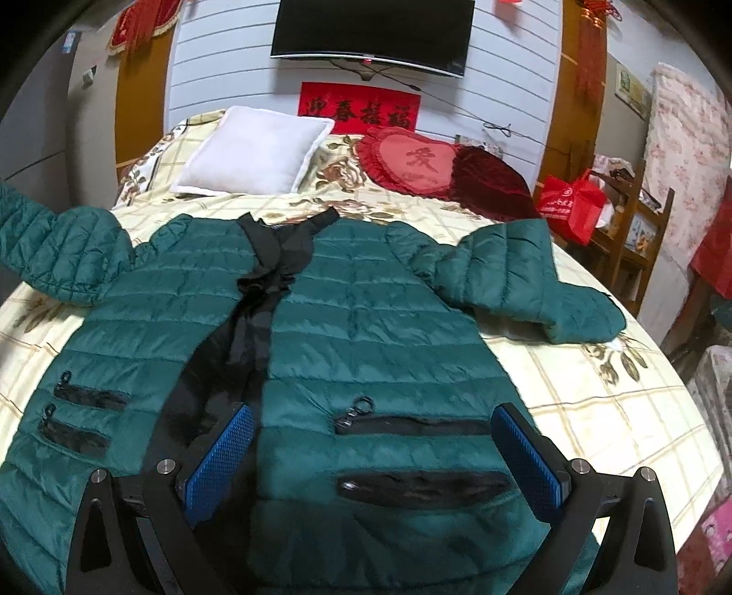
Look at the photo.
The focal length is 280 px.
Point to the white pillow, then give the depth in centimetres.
(256, 155), 62.1 cm
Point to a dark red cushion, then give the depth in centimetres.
(494, 182), 93.3 cm
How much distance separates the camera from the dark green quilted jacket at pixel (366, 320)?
22.7 cm
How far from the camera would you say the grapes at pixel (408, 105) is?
I can't spot any grapes.
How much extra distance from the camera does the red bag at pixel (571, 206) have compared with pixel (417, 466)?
70.8 cm
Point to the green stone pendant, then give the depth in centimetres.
I can't tell, because I don't see any green stone pendant.
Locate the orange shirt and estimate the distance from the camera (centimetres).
I can't see the orange shirt here.
